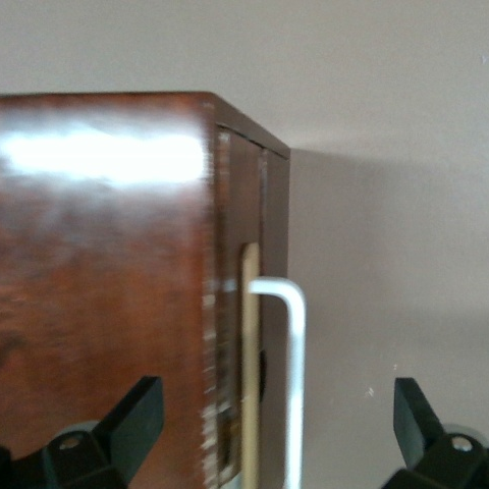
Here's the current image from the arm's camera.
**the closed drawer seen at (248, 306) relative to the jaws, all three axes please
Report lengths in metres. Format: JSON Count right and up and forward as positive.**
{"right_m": -0.02, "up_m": 0.03, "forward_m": 0.06}

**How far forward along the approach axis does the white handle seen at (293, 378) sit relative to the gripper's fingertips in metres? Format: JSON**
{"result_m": 0.07}

